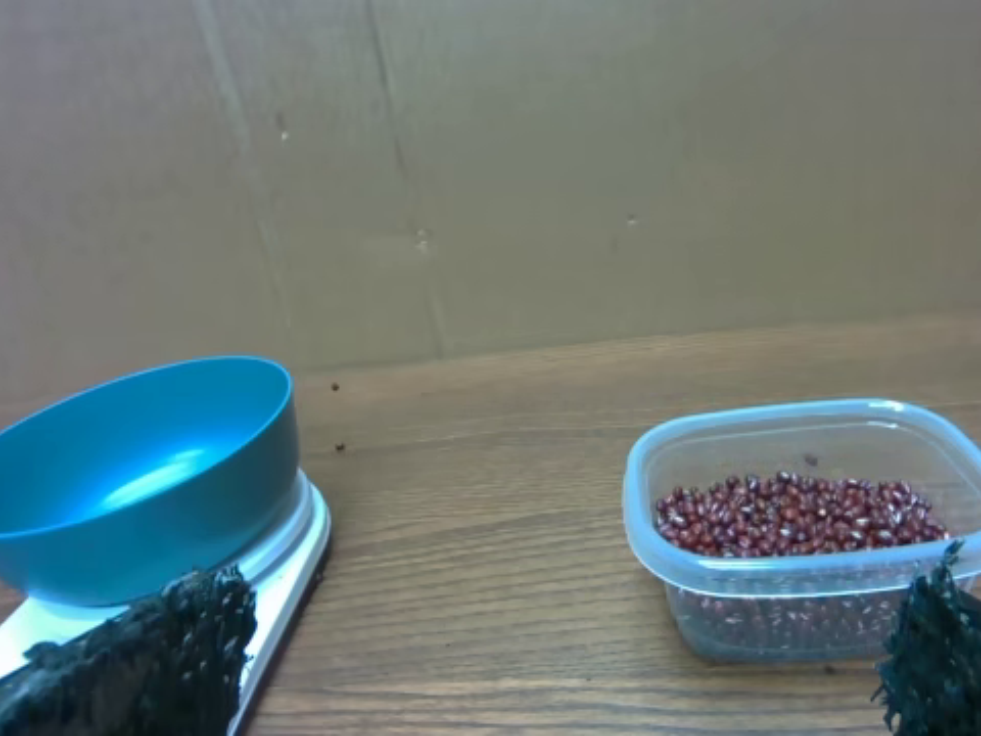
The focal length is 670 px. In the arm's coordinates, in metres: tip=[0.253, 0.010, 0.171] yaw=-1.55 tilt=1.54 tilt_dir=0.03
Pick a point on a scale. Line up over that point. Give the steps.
Scale: pixel (283, 559)
Going straight down, the gripper lands: below the image
Offset right in the image ≈ -0.183 m
Offset up in the image ≈ 0.202 m
Image right, in the arm's axes = (cos(yaw), sin(yaw)) = (cos(-1.55), sin(-1.55)) = (0.021, -1.000)
Image up, in the arm's axes = (-sin(yaw), cos(yaw)) = (1.000, 0.021)
Move = offset right · image right + offset up · image up = -0.183 · (0.021, -1.000) + 0.202 · (1.000, 0.021) = (0.198, 0.187) m
New position = tip + move = (0.253, 0.010) + (0.198, 0.187) = (0.451, 0.197) m
Distance to move = √(0.198² + 0.187²) = 0.272 m
Lined up before moving (within 0.02 m)? 0.272 ≥ 0.02, so no
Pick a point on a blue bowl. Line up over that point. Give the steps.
Blue bowl: pixel (164, 432)
Going straight down, the gripper lands: below the image
Offset right in the image ≈ -0.282 m
Offset up in the image ≈ 0.283 m
Image right, in the arm's axes = (cos(yaw), sin(yaw)) = (cos(-1.55), sin(-1.55)) = (0.021, -1.000)
Image up, in the arm's axes = (-sin(yaw), cos(yaw)) = (1.000, 0.021)
Move = offset right · image right + offset up · image up = -0.282 · (0.021, -1.000) + 0.283 · (1.000, 0.021) = (0.277, 0.288) m
New position = tip + move = (0.253, 0.010) + (0.277, 0.288) = (0.530, 0.298) m
Distance to move = √(0.277² + 0.288²) = 0.400 m
Lined up before moving (within 0.02 m)? 0.400 ≥ 0.02, so no
